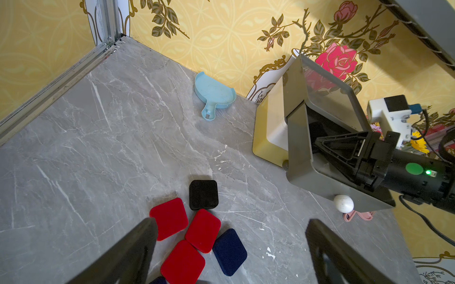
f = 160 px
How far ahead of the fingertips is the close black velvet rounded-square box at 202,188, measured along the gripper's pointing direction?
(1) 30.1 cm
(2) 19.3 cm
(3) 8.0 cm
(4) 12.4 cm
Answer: (2)
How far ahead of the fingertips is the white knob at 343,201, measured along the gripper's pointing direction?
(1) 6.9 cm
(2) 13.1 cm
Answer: (2)
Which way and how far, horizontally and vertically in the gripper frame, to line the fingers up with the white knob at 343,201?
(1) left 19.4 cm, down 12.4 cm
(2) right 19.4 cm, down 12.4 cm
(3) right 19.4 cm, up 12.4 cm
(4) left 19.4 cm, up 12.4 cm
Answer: (2)
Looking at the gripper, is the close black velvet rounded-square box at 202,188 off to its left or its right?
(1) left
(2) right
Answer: (1)
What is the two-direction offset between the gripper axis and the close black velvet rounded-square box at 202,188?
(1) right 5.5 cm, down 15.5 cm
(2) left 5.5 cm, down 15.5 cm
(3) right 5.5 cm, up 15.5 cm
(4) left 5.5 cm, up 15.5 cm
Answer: (2)
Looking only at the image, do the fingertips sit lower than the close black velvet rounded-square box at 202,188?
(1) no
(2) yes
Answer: (2)
